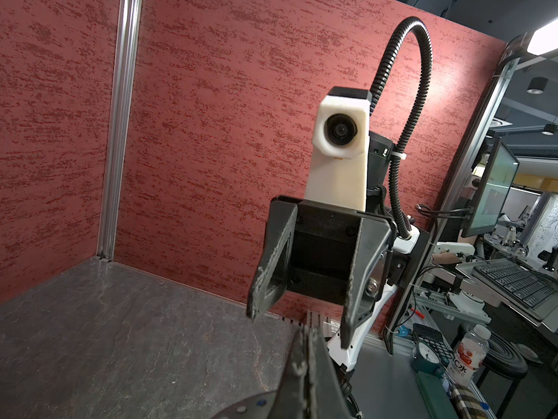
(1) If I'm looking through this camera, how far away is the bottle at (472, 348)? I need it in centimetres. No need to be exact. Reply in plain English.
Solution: The range from the camera to the bottle at (472, 348) is 71 cm.
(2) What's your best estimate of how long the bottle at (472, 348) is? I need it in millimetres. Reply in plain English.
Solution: The overall length of the bottle at (472, 348) works out to 179 mm.
